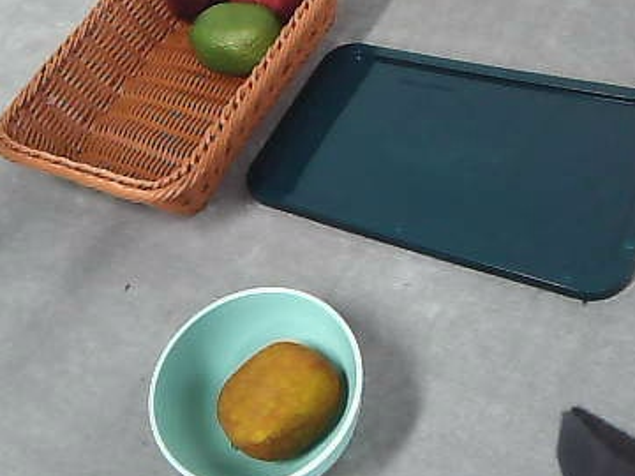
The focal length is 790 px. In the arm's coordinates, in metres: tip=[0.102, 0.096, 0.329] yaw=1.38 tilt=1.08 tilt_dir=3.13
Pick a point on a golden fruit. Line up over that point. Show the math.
Golden fruit: at (283, 401)
Spot straight below the gripper: below the image
Error right in the image ≈ -0.077 m
Error up in the image ≈ 0.152 m
Image right, in the arm's axes = (cos(yaw), sin(yaw)) = (cos(1.38), sin(1.38)) = (0.190, 0.982)
Image up, in the arm's axes = (-sin(yaw), cos(yaw)) = (-0.982, 0.190)
Move = error right × image right + error up × image up = -0.077 × (0.190, 0.982) + 0.152 × (-0.982, 0.190) = (-0.164, -0.047) m
New position = tip + move = (0.102, 0.096) + (-0.164, -0.047) = (-0.062, 0.049) m
Distance to move = √((-0.164)² + (-0.047)²) = 0.171 m
Lined up to begin with (within 0.02 m)? 0.171 ≥ 0.02, so no
